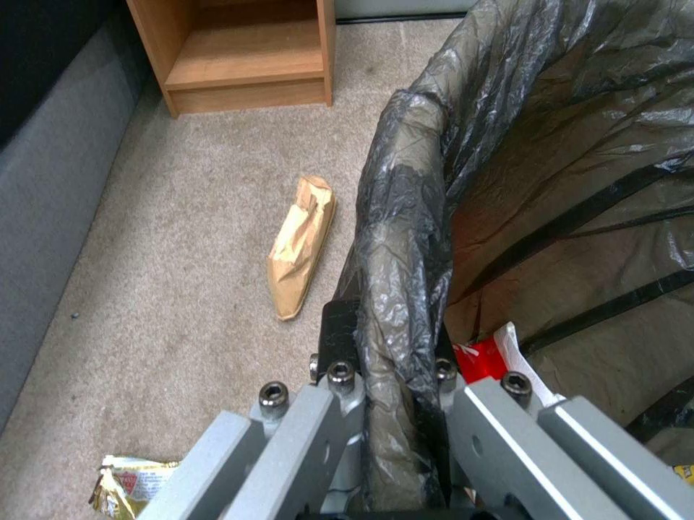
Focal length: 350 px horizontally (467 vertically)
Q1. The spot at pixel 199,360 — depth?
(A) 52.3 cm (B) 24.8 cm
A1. A

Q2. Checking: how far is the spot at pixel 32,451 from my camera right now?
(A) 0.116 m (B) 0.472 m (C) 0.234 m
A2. B

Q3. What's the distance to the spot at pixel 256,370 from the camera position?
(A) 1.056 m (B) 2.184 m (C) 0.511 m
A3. C

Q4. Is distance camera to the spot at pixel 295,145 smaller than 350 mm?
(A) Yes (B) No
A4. B

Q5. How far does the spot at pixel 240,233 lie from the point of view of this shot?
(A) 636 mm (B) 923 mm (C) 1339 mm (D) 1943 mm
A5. A

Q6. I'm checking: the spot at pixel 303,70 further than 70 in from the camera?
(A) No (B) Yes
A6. A

